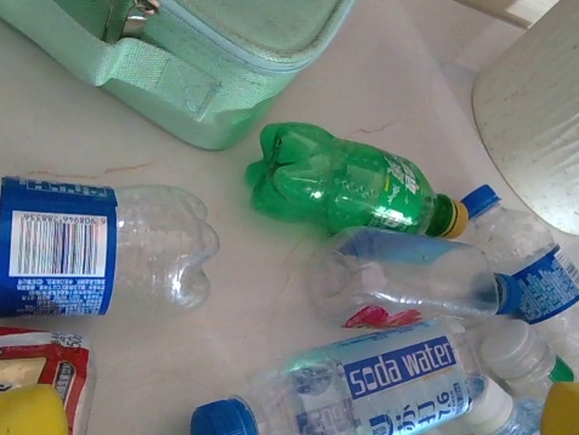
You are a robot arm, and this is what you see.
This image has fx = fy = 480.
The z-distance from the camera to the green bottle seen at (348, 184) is 28.1 centimetres.
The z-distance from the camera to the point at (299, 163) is 27.2 centimetres.
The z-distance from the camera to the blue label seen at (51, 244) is 17.8 centimetres.
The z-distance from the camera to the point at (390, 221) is 29.4 centimetres.
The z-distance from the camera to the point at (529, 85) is 44.6 centimetres.
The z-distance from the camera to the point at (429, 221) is 32.0 centimetres.
